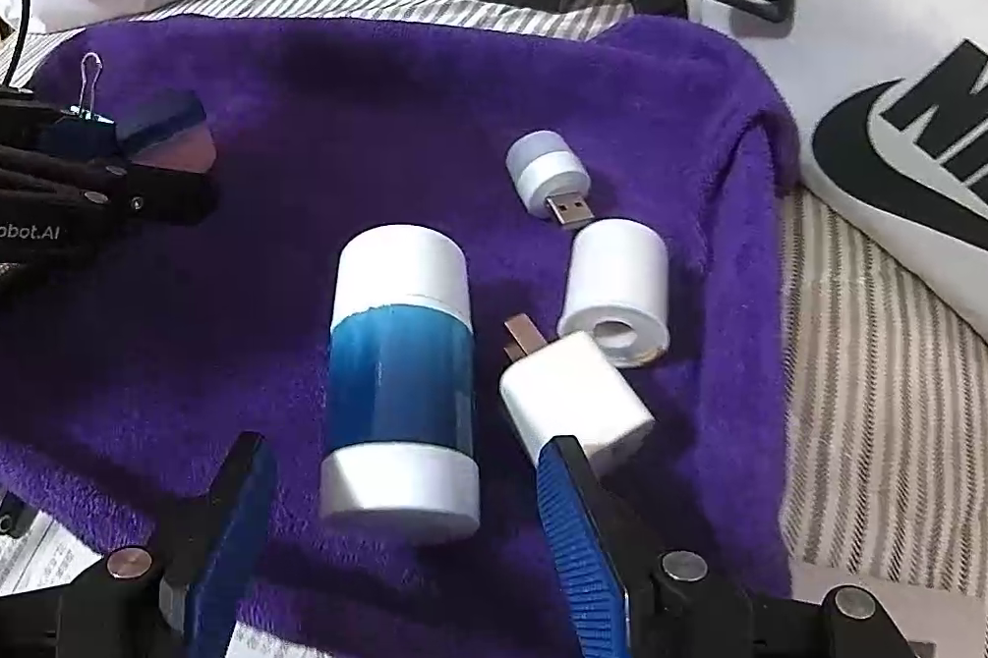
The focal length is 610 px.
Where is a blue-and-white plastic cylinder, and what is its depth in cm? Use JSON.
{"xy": [397, 473], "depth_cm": 11.7}
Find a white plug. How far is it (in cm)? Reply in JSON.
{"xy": [561, 389], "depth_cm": 13.3}
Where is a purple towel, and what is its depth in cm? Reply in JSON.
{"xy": [108, 394], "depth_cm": 17.6}
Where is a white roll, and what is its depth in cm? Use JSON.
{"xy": [616, 292], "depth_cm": 14.6}
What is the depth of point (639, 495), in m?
0.14
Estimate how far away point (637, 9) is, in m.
0.29
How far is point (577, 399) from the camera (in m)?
0.13
